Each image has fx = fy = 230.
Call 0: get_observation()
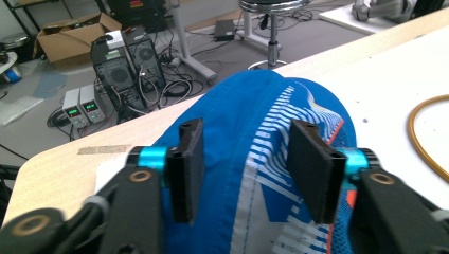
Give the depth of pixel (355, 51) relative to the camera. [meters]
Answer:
0.38 m
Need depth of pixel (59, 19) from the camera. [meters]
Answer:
2.37 m
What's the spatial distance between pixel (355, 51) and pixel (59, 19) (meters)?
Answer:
2.94 m
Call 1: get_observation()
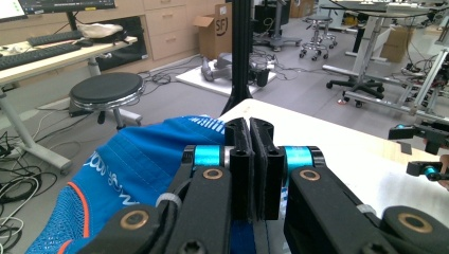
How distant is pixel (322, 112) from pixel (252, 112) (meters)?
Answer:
1.40 m
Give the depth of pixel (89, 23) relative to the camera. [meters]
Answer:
2.13 m
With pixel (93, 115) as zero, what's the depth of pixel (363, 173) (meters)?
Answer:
-1.44 m
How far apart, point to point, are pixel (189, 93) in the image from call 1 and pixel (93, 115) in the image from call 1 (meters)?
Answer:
0.85 m
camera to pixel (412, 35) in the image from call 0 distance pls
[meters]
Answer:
0.41 m
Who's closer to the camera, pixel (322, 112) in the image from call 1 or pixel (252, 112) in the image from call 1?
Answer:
Pixel (252, 112) in the image from call 1
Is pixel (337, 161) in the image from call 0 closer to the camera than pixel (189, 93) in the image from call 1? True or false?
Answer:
True
